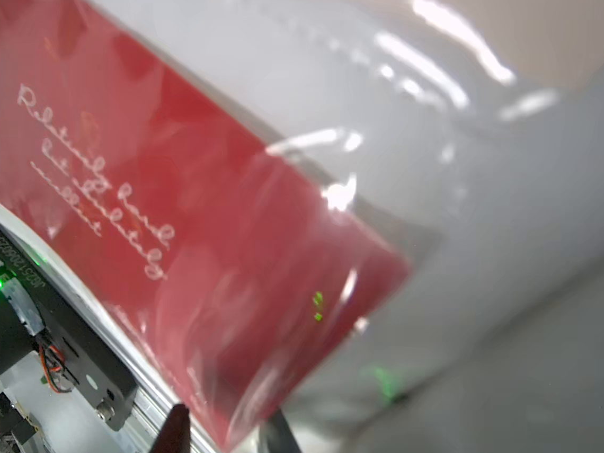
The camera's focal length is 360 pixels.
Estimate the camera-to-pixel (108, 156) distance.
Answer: 7.6 centimeters
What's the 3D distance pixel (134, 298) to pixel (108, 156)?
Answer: 4.2 centimeters
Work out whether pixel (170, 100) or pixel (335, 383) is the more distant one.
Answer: pixel (335, 383)
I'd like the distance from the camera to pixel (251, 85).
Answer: 5.8 centimeters
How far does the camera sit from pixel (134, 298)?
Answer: 9.8 centimeters
